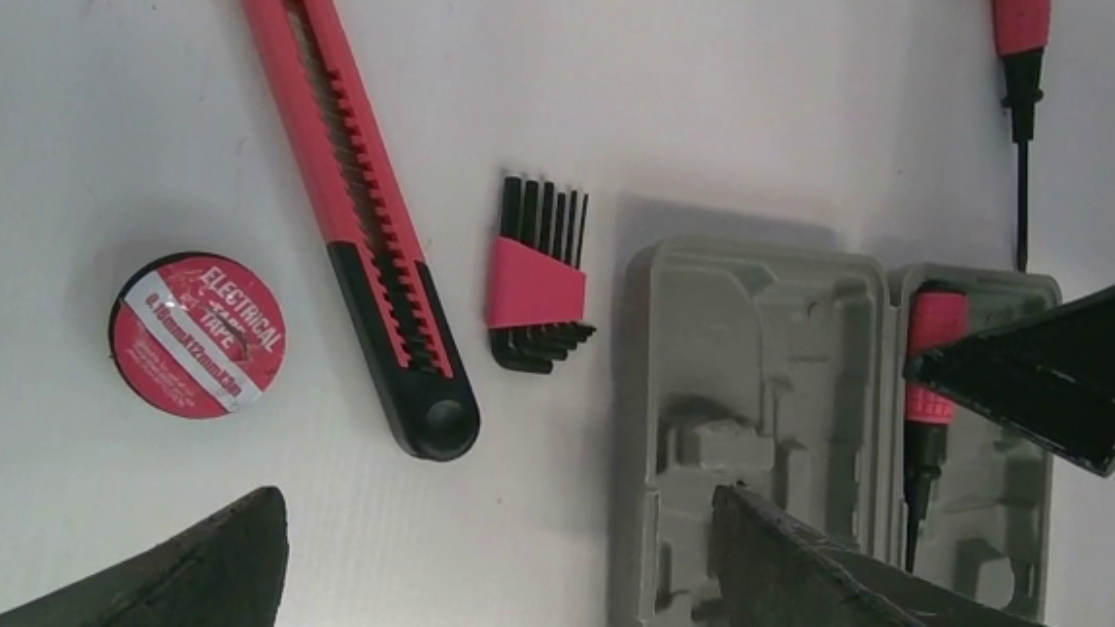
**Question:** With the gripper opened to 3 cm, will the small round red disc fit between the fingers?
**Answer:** no

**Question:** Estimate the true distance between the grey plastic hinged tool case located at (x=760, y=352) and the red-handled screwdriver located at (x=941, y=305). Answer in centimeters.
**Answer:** 8.2

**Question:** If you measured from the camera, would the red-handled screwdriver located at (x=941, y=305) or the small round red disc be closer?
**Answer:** small round red disc

